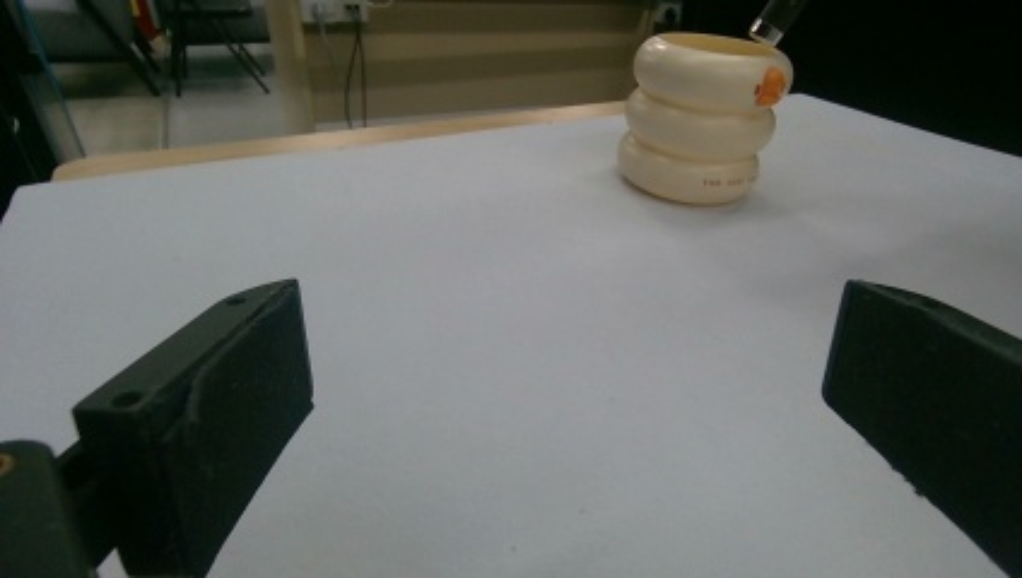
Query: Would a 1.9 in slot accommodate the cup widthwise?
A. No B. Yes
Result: A
